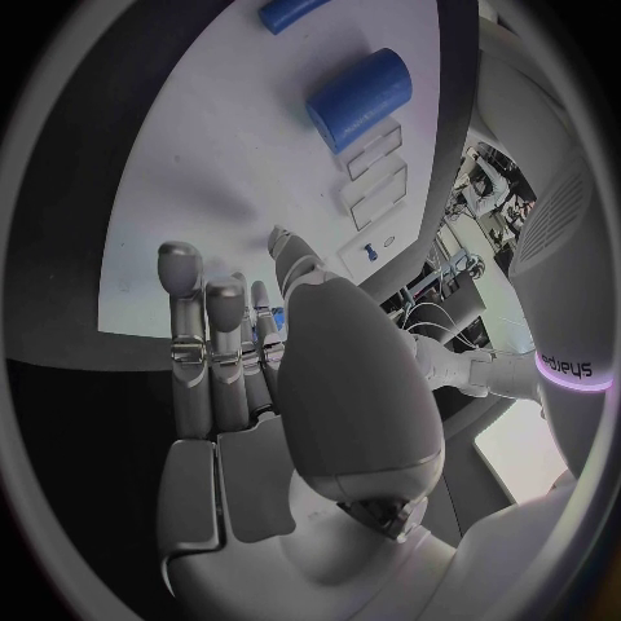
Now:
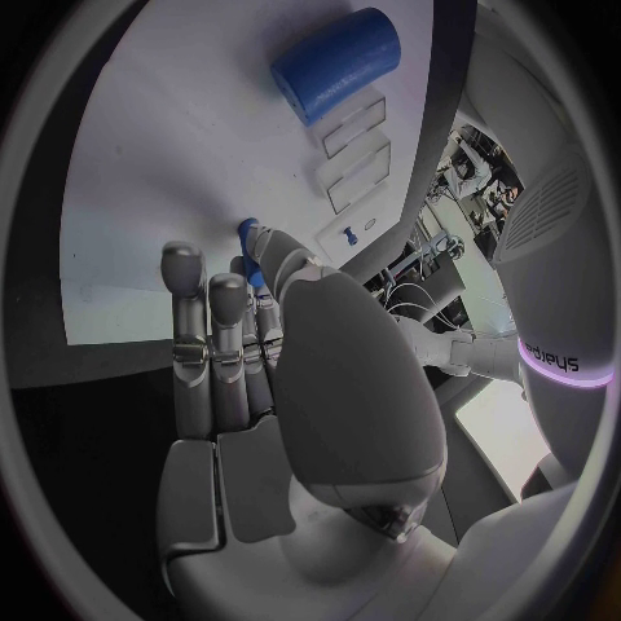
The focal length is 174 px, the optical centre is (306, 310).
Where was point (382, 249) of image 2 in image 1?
[401, 267]
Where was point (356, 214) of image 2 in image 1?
[376, 231]
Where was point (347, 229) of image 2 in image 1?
[367, 246]
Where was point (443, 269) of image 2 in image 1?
[463, 289]
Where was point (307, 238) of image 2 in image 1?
[330, 253]
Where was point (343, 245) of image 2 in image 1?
[364, 261]
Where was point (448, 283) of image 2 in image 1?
[468, 303]
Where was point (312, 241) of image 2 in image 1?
[335, 256]
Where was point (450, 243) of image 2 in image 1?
[470, 262]
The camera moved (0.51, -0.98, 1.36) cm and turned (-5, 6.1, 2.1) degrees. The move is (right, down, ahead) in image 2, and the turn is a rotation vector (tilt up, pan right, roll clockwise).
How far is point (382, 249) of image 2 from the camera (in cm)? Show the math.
Match in image 1: (401, 267)
Lens distortion: too large to triangulate
Estimated depth ~ 44.2 cm
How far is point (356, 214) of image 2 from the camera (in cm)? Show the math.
Match in image 1: (376, 231)
Lens distortion: too large to triangulate
Estimated depth ~ 20.5 cm
